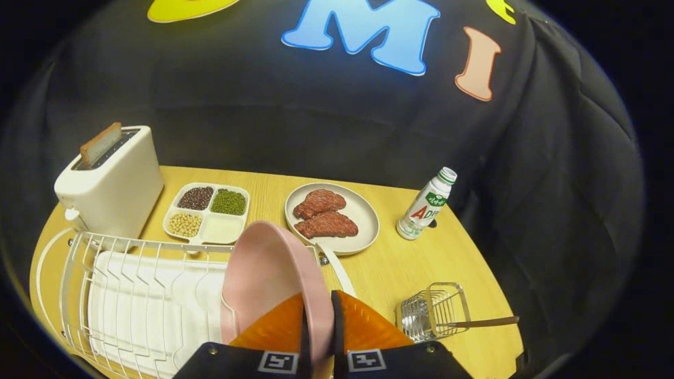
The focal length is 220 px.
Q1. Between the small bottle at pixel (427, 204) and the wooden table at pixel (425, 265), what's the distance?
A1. 15.5 centimeters.

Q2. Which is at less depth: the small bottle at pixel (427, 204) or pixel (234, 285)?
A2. Pixel (234, 285).

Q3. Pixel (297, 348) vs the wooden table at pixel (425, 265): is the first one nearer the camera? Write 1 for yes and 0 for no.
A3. 1

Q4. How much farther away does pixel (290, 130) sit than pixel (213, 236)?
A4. 18.5 centimeters.

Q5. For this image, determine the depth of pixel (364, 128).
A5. 56.1 centimeters.

